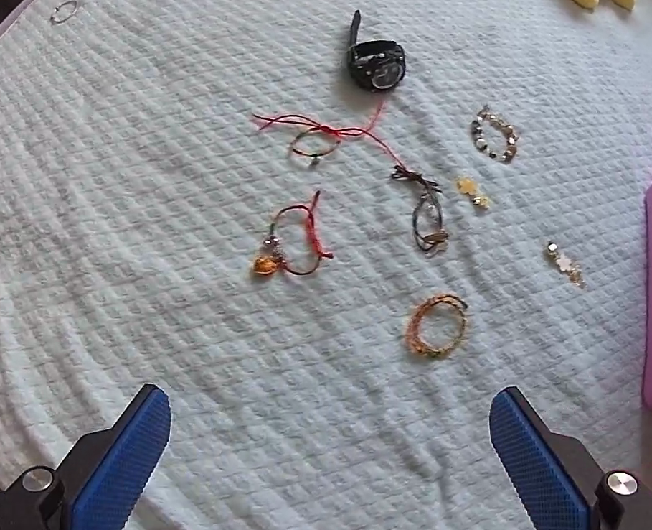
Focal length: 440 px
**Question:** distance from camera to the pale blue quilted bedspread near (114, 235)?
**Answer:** 39.3 centimetres.

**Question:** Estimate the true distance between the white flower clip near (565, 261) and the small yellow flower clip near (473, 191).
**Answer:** 12.8 centimetres.

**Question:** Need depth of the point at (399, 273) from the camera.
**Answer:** 40.1 centimetres.

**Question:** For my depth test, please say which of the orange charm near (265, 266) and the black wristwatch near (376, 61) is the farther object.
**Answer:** The black wristwatch.

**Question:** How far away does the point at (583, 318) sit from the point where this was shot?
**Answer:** 40.4 centimetres.

